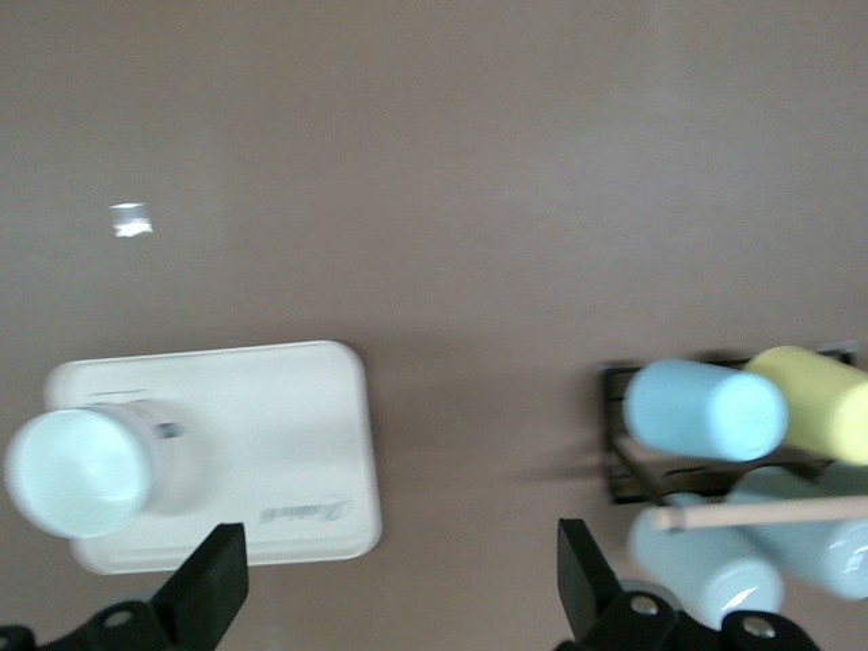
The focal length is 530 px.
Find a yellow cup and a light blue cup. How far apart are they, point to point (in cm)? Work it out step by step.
Yellow cup: at (823, 392), depth ≈ 34.3 cm
Light blue cup: at (685, 407), depth ≈ 36.3 cm
Gap across the image ≈ 8.3 cm
Depth gap = 36.3 − 34.3 = 2.0 cm
Straight-line distance = √(gap across the image² + depth gap²) = √(8.3² + 2.0²) = 8.5 cm
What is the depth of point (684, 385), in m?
0.372
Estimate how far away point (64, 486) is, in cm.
49.4
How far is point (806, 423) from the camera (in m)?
0.346
